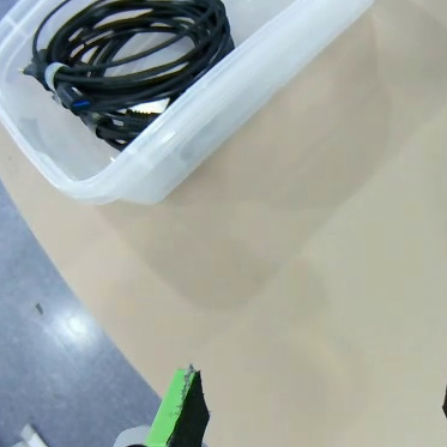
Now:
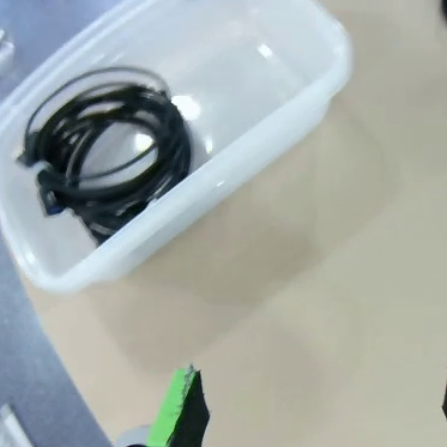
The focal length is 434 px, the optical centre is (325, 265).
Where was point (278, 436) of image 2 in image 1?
[388, 363]
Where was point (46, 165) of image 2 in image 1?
[62, 66]
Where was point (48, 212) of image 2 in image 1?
[73, 110]
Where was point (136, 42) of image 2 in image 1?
out of view
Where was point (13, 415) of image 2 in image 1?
[37, 435]
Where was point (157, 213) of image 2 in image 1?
[223, 80]
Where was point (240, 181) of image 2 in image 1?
[297, 71]
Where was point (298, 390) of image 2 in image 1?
[405, 299]
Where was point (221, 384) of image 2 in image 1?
[308, 309]
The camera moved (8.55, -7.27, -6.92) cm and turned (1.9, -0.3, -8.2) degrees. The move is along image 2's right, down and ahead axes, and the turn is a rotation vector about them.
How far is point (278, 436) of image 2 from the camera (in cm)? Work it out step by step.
Match in image 1: (388, 363)
Lens distortion: too large to triangulate
Depth by eye ≈ 40.1 cm
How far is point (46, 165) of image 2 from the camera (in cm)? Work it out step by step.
Match in image 1: (62, 66)
Lens distortion: too large to triangulate
Depth by eye ≈ 32.7 cm
